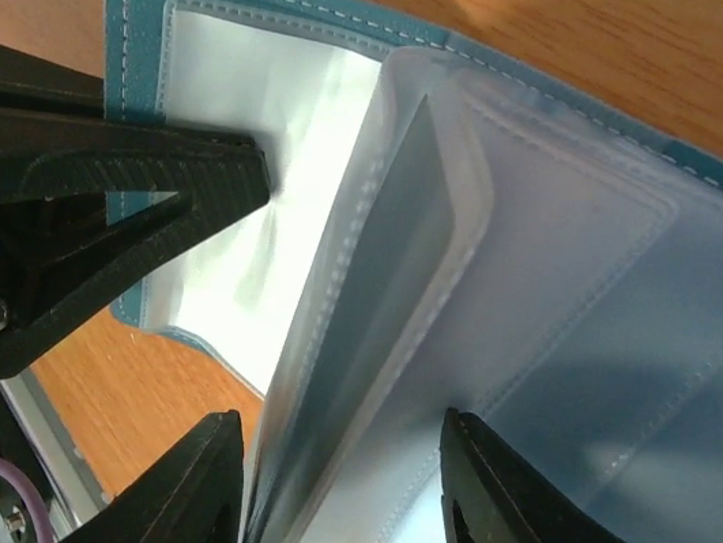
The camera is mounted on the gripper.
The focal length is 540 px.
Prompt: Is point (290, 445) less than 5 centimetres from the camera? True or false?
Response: false

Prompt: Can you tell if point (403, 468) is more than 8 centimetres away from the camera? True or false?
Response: true

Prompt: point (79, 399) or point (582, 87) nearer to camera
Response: point (582, 87)

